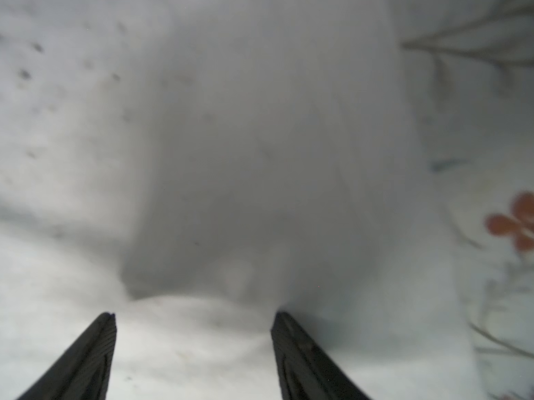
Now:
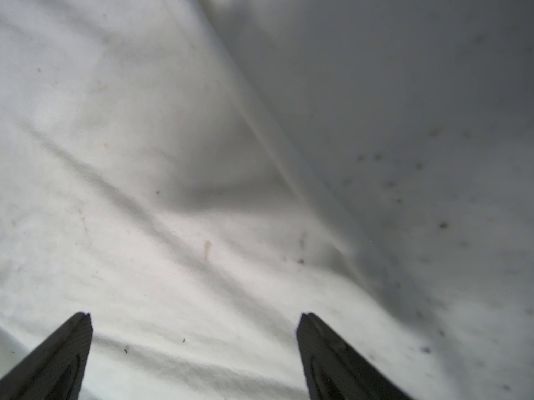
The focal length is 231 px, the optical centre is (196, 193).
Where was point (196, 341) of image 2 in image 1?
[28, 318]
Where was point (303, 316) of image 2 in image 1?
on the gripper
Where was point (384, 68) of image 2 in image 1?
out of view
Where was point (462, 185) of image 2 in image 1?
out of view
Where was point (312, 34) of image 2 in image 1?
out of view
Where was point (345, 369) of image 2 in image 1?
on the gripper
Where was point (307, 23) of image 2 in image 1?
out of view
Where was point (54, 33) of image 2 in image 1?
out of view
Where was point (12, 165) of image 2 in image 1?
out of view
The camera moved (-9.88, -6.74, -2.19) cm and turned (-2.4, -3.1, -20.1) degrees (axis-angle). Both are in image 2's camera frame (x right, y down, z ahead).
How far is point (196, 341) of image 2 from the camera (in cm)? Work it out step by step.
In image 1: (28, 318)
Lens distortion: small, but non-square pixels can throw off triangulation
Depth ≈ 15.3 cm
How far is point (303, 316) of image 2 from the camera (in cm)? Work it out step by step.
In image 1: it moves with the camera, so can't triangulate
Depth ≈ 9.1 cm
